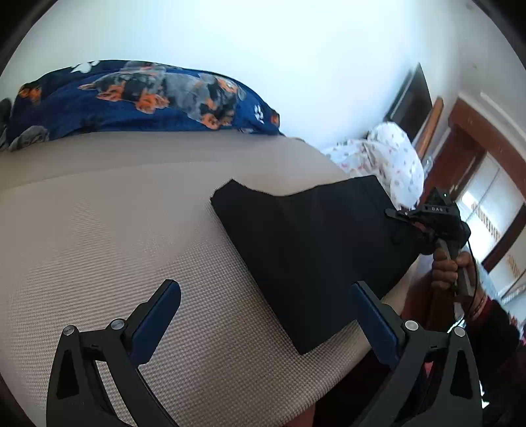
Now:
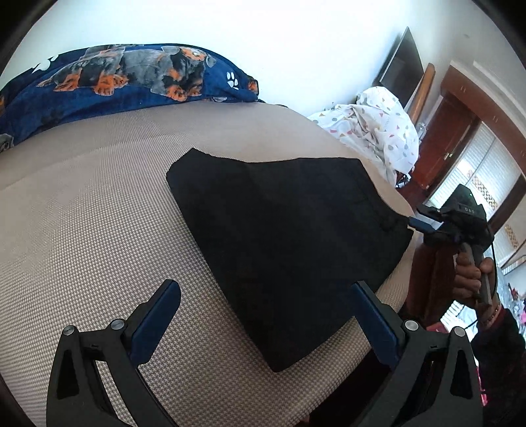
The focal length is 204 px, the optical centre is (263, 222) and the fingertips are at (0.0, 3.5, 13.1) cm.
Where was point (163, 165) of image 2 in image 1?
[207, 189]
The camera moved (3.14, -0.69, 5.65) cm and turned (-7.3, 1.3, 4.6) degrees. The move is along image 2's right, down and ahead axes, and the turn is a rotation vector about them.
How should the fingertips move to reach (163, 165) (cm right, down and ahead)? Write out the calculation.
Same point in image 1: (207, 189)
Lens distortion: too large to triangulate
Depth ≈ 23.7 cm
Right of the camera ≈ -13.0 cm
Down from the camera ≈ -7.6 cm
From the fingertips = (right, down, depth) - fingertips = (-13.0, -7.6, 23.7) - (0.0, 3.5, 13.1) = (-13.0, -11.1, 10.6) cm
Between the fingers? no
